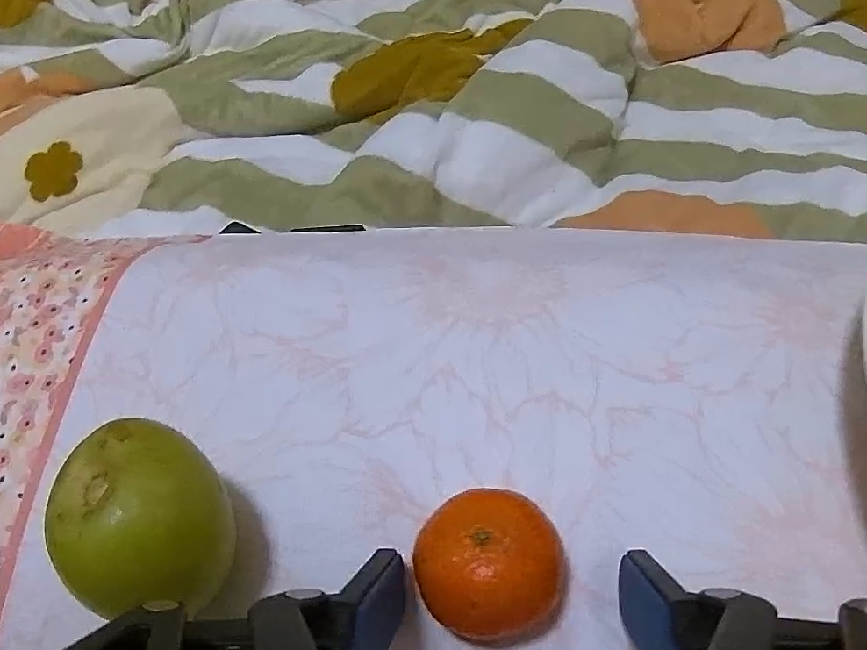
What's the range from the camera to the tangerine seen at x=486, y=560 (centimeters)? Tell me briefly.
The tangerine seen at x=486, y=560 is at a depth of 14.0 cm.

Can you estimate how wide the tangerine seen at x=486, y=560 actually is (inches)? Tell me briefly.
Edge to edge, the tangerine seen at x=486, y=560 spans 1.3 in.

